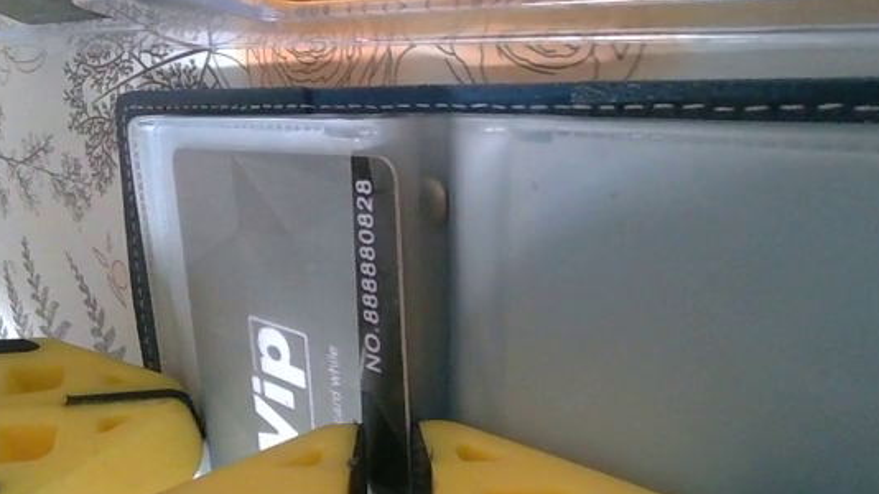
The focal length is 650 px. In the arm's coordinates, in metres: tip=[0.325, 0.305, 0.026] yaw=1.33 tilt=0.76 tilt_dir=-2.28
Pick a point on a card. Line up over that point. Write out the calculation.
Card: pixel (287, 290)
Spot straight below the gripper: (389, 451)
Error right in the image ≈ -0.018 m
Error up in the image ≈ 0.022 m
Image right, in the arm's axes = (cos(yaw), sin(yaw)) = (cos(1.33), sin(1.33)) = (0.238, 0.971)
Image up, in the arm's axes = (-sin(yaw), cos(yaw)) = (-0.971, 0.238)
Move = error right * image right + error up * image up = -0.018 * (0.238, 0.971) + 0.022 * (-0.971, 0.238) = (-0.026, -0.012) m
Target = tip + move = (0.325, 0.305) + (-0.026, -0.012) = (0.299, 0.293) m
Distance to move = sqrt((-0.026)^2 + (-0.012)^2) = 0.029 m
Already lined up (within 0.02 m)? 0.029 >= 0.02, so no
